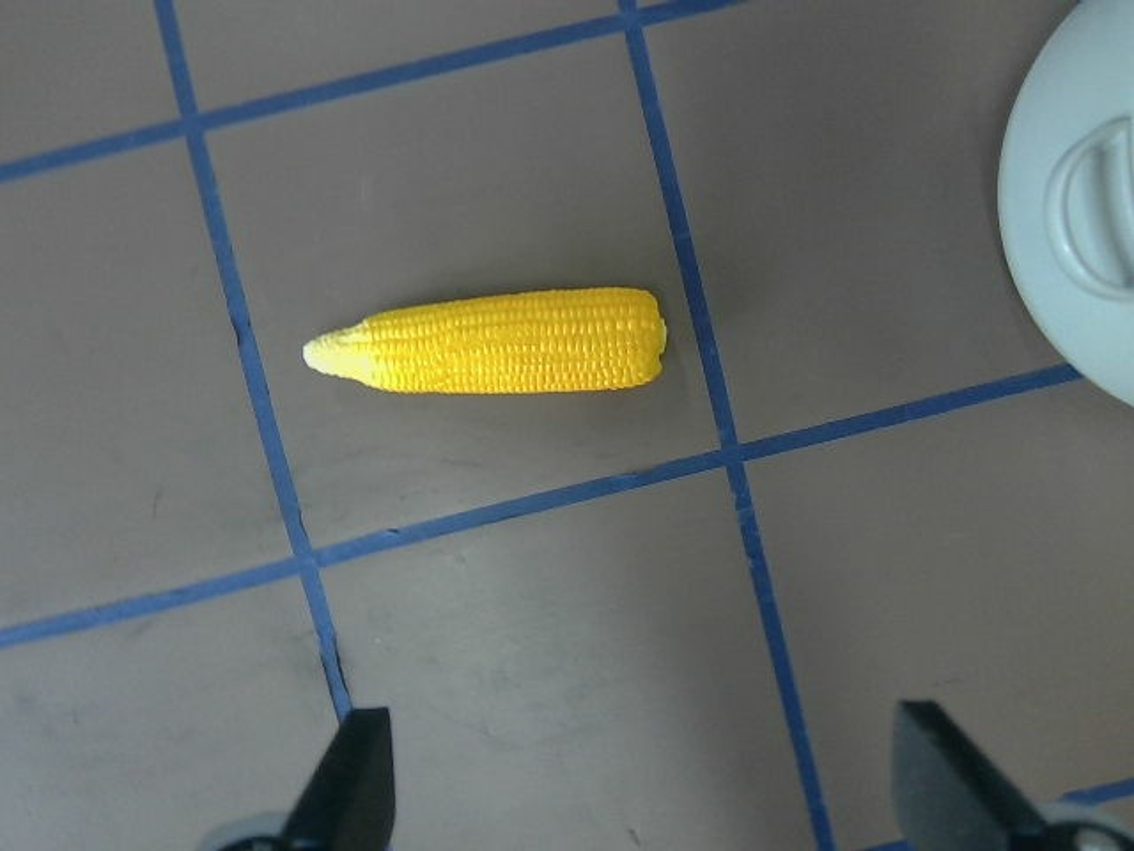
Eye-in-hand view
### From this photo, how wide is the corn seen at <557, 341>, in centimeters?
4.6cm.

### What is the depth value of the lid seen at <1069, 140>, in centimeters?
35.3cm.

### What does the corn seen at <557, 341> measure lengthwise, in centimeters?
18.2cm.

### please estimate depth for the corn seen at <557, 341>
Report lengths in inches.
15.6in.

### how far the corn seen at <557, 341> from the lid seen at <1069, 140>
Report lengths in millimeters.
241mm.

